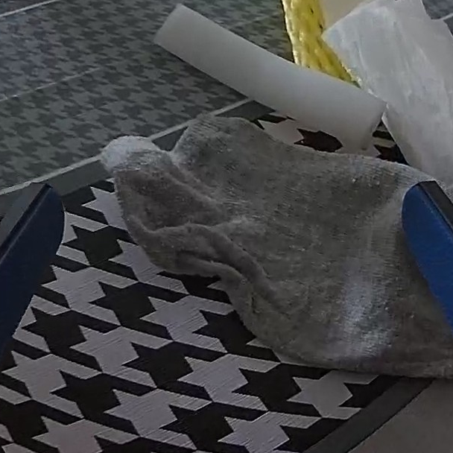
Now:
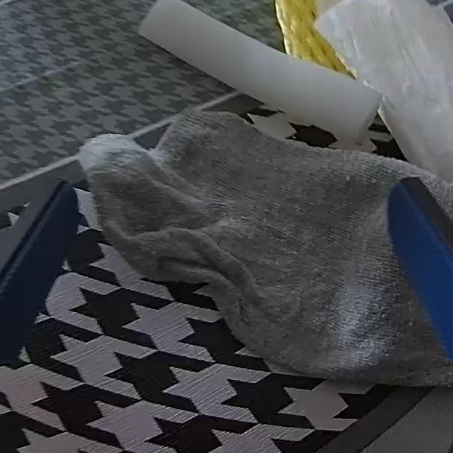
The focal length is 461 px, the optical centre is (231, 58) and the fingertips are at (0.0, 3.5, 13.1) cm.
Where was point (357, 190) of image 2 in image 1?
[362, 192]
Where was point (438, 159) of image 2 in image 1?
[438, 162]
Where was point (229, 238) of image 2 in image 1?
[242, 234]
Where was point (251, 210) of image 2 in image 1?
[262, 209]
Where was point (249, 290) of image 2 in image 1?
[261, 284]
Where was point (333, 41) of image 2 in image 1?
[339, 52]
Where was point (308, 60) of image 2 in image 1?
[315, 70]
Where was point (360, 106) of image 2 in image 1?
[365, 114]
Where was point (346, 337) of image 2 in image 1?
[351, 329]
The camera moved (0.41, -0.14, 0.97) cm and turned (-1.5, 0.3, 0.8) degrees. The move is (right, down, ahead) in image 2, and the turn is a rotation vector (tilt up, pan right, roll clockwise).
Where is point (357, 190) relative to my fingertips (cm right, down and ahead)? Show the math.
Same point in image 1: (362, 192)
Lens distortion: too large to triangulate
Estimated depth ≈ 14.3 cm
Right of the camera ≈ 4.1 cm
Down from the camera ≈ 4.3 cm
From the fingertips = (right, down, depth) - fingertips = (4.1, 4.3, 14.3) - (0.0, 3.5, 13.1) = (4.1, 0.8, 1.2) cm
Would closing now pinch that exact spot? maybe
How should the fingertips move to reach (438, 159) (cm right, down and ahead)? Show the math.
Same point in image 1: (438, 162)
Lens distortion: too large to triangulate
Estimated depth ≈ 14.4 cm
Right of the camera ≈ 7.1 cm
Down from the camera ≈ 3.4 cm
From the fingertips = (right, down, depth) - fingertips = (7.1, 3.4, 14.4) - (0.0, 3.5, 13.1) = (7.1, -0.1, 1.3) cm
Would closing now pinch that exact spot? no
